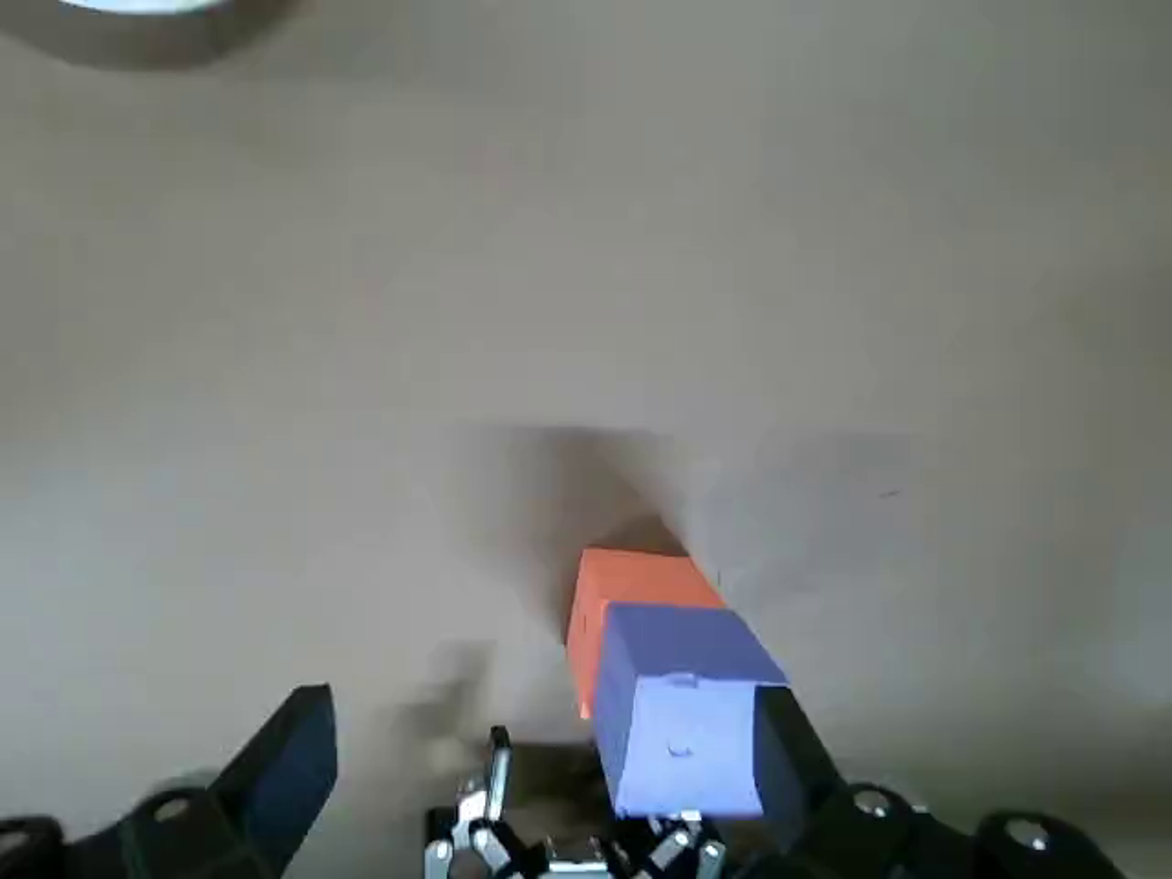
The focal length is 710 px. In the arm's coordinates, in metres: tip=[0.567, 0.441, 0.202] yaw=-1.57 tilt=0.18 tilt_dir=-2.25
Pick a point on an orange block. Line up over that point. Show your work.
Orange block: pixel (612, 575)
Where the gripper would land: (513, 463)
Offset right in the picture ~ 0.042 m
Offset up in the picture ~ -0.046 m
Picture right, in the arm's axes = (cos(yaw), sin(yaw)) = (cos(-1.57), sin(-1.57)) = (0.001, -1.000)
Picture up, in the arm's axes = (-sin(yaw), cos(yaw)) = (1.000, 0.001)
Move = offset right * picture right + offset up * picture up = 0.042 * (0.001, -1.000) + (-0.046) * (1.000, 0.001) = (-0.046, -0.042) m
Goal = tip + move = (0.567, 0.441) + (-0.046, -0.042) = (0.521, 0.399) m
Length of the move = sqrt((-0.046)**2 + (-0.042)**2) = 0.062 m
Already lined up (within 0.02 m)? 0.062 >= 0.02, so no
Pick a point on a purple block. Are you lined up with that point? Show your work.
Purple block: pixel (682, 669)
Where the gripper would land: (513, 463)
Offset right in the picture ~ 0.052 m
Offset up in the picture ~ -0.045 m
Picture right, in the arm's axes = (cos(yaw), sin(yaw)) = (cos(-1.57), sin(-1.57)) = (0.001, -1.000)
Picture up, in the arm's axes = (-sin(yaw), cos(yaw)) = (1.000, 0.001)
Move = offset right * picture right + offset up * picture up = 0.052 * (0.001, -1.000) + (-0.045) * (1.000, 0.001) = (-0.045, -0.052) m
Goal = tip + move = (0.567, 0.441) + (-0.045, -0.052) = (0.522, 0.389) m
Length of the move = sqrt((-0.045)**2 + (-0.052)**2) = 0.069 m
Lined up (within 0.02 m)? 0.069 >= 0.02, so no
